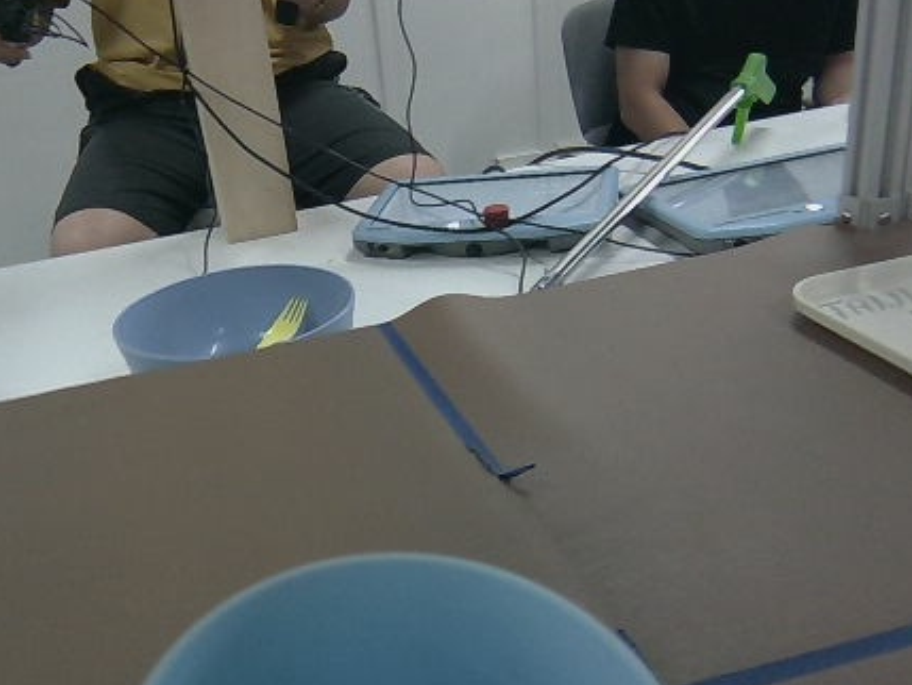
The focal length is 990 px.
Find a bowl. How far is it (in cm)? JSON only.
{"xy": [213, 315], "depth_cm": 86.7}
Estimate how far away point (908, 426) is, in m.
0.502
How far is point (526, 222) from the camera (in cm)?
107.3
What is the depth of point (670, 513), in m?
0.464
